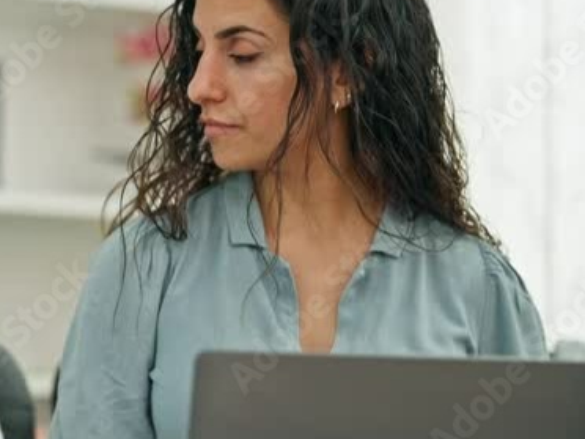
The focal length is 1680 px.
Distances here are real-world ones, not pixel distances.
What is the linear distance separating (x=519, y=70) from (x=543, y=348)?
4.06ft

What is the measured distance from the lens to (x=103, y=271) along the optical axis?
169 cm

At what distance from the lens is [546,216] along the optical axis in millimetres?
2836

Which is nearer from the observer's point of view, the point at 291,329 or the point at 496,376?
the point at 496,376

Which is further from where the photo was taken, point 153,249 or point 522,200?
point 522,200

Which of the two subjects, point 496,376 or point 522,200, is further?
point 522,200

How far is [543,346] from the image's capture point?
1785 mm

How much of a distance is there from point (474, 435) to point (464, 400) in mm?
40

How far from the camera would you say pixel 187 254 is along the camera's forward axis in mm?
1723

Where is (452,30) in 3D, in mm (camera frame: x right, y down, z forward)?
(292, -347, 3135)

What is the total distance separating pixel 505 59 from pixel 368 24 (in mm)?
1248

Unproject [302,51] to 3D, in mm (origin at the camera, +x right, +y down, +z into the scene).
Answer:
(10, -173, 1735)

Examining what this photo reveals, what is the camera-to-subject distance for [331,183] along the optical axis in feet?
5.90

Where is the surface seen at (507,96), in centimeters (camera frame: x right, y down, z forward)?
(37, -21, 297)

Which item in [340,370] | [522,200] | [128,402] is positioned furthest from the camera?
[522,200]

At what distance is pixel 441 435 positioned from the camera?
1.35 meters

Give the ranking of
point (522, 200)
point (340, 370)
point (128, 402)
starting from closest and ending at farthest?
1. point (340, 370)
2. point (128, 402)
3. point (522, 200)

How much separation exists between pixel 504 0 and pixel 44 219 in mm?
994

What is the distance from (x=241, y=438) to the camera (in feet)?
4.29

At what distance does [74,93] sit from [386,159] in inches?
66.9

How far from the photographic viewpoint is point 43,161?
11.0 ft

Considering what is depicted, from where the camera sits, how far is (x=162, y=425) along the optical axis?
5.38 ft

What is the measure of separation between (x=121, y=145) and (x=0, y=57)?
30 centimetres
